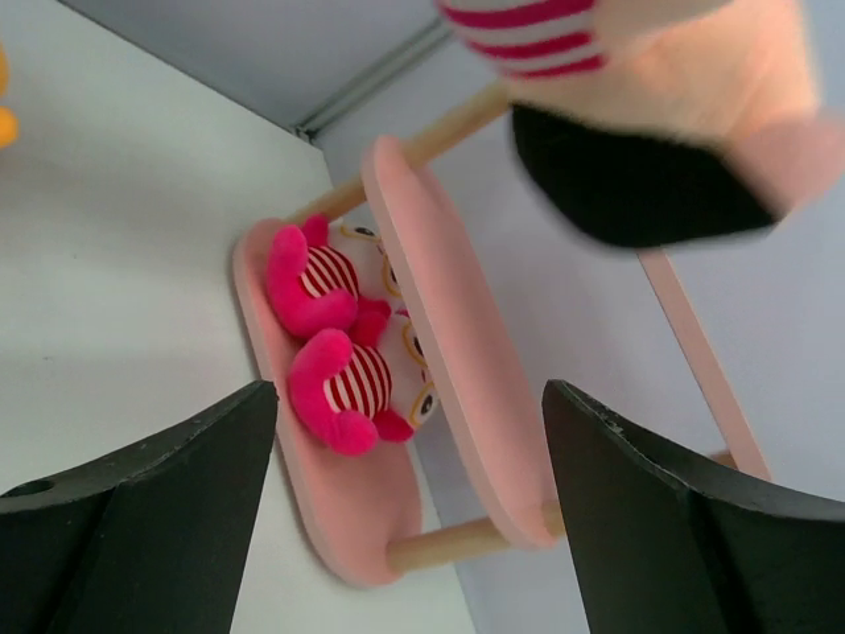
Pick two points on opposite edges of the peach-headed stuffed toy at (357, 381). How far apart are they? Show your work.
Physical span ≈ 10.1 cm
Opposite edges: (340, 330), (377, 440)
Span in pixels = √((377 - 340)² + (440 - 330)²) = 116 px
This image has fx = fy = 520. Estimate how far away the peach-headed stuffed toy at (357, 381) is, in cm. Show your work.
Depth = focal length × physical span / span in pixels = 520 × 10.1 / 116 = 45.3 cm
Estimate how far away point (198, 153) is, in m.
0.550
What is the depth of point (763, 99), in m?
0.136
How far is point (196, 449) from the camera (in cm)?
9.5
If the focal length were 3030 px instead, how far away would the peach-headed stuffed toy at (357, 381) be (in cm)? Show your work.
Depth = focal length × physical span / span in pixels = 3030 × 10.1 / 116 = 263.8 cm
